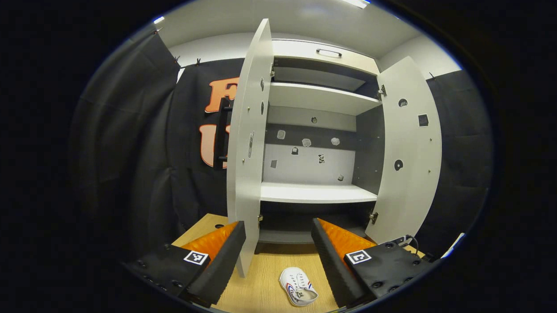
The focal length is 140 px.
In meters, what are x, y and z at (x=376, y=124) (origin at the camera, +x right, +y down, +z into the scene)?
(0.397, -0.148, 0.464)

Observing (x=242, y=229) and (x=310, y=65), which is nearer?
(x=242, y=229)

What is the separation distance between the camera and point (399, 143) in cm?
32.6

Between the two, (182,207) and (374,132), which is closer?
(374,132)

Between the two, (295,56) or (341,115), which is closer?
(295,56)

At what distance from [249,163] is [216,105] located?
2.396ft

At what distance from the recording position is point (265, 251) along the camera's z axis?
1.568ft

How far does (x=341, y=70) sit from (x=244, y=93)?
546mm

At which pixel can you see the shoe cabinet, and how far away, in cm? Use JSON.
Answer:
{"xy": [320, 128], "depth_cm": 63.3}

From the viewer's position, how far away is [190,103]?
769 mm

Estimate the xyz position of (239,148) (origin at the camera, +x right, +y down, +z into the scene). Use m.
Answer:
(-0.055, -0.012, 0.196)

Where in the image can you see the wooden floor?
[260, 284]

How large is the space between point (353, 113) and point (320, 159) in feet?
1.009

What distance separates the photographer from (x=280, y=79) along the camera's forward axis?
636 millimetres

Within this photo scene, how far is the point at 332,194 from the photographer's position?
46.8 cm

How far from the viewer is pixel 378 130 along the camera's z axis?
449 millimetres

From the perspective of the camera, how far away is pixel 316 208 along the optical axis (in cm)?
62.7

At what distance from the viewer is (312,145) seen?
0.636 metres

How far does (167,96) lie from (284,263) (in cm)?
125.2
